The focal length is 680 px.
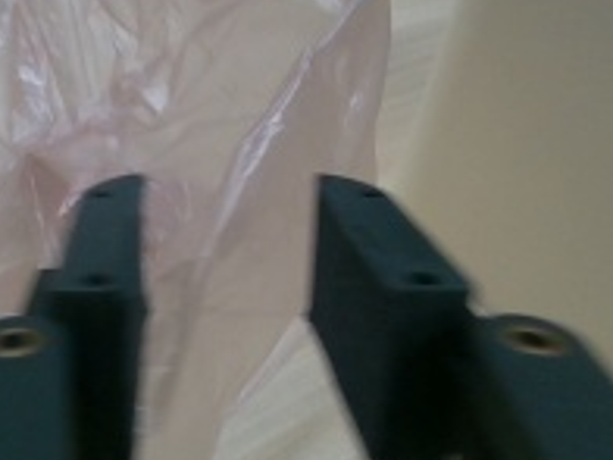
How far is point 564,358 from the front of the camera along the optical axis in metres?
0.071

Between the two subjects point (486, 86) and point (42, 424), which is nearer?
point (42, 424)

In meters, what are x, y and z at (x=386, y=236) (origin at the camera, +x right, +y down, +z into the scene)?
(0.010, 0.001, 0.090)

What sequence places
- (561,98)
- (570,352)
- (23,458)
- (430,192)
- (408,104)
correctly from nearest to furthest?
(23,458), (570,352), (561,98), (430,192), (408,104)

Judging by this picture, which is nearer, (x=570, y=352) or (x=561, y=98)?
(x=570, y=352)

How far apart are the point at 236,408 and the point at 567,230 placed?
11.8 cm

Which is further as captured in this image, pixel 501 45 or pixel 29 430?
pixel 501 45

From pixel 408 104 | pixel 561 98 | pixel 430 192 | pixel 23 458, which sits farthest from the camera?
pixel 408 104

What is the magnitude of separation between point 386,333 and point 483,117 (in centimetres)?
17.2

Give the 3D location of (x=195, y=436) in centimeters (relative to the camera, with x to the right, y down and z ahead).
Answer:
(-3.3, 6.0, 20.1)

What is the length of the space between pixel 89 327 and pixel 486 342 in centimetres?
4.2

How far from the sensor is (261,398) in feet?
0.710

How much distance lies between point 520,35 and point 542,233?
0.064 meters

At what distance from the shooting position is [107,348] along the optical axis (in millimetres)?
75

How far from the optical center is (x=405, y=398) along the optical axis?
0.271ft

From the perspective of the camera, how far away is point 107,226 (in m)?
0.089

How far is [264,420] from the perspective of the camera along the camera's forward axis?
21.2 centimetres

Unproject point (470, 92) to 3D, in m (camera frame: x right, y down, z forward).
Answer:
(0.053, -0.046, 0.237)

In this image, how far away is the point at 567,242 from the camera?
23.4 centimetres

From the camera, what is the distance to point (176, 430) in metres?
0.199

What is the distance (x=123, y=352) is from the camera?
7.5 cm

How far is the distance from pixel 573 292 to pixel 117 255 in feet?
0.627

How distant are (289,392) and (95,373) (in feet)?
0.496
